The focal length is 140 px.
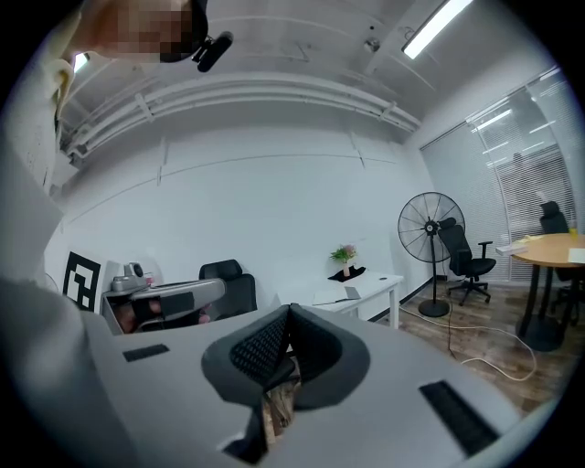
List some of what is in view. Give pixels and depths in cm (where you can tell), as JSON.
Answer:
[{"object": "potted plant", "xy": [345, 256], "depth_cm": 126.3}, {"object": "standing fan", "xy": [429, 231]}]

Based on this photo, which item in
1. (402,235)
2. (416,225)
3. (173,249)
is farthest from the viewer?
(402,235)

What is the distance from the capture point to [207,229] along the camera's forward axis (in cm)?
111.8

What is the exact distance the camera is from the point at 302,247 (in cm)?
130.0

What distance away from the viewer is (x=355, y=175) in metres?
1.532

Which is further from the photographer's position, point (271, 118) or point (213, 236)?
point (271, 118)

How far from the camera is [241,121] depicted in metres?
1.281

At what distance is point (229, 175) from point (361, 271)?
1.569 m

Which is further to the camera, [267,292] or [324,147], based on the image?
[324,147]

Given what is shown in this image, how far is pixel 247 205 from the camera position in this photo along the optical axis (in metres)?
1.217

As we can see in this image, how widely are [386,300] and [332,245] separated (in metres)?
1.104

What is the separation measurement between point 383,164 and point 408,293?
6.411ft

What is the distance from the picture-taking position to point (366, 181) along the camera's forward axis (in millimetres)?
1566

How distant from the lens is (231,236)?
1.164m

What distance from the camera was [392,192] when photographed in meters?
1.672

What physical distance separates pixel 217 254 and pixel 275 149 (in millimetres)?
1216

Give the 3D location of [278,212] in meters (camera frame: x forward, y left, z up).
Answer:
(1.277, 0.128, 0.242)

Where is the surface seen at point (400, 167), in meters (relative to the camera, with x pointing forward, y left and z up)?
(1.800, -1.806, 1.174)
